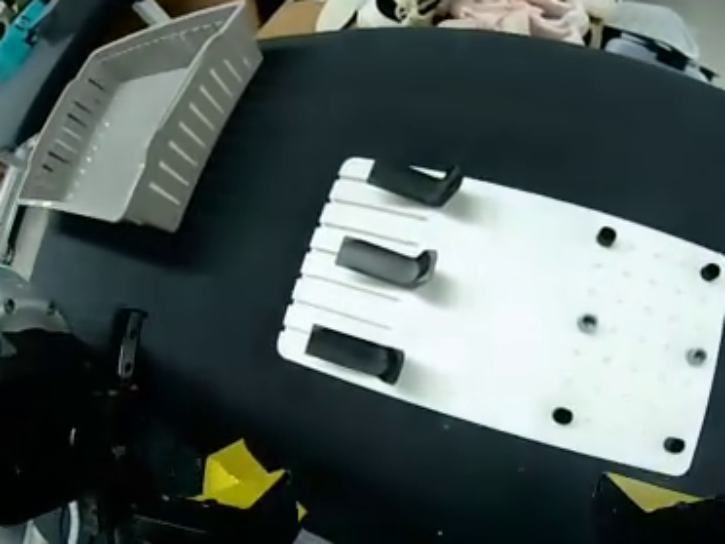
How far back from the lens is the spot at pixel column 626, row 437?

199 millimetres

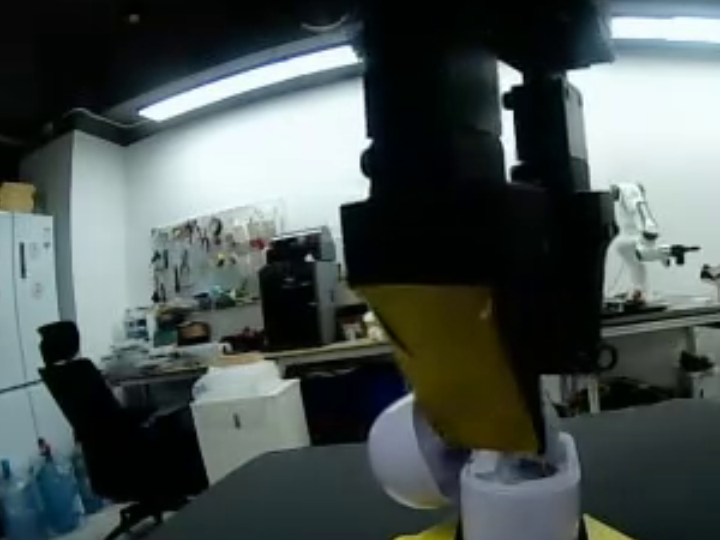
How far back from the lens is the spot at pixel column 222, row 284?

3491 millimetres

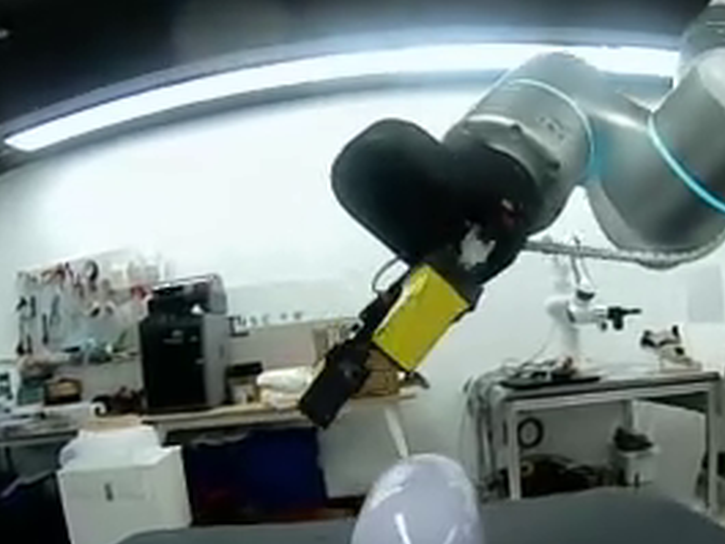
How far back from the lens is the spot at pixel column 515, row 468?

2213 millimetres

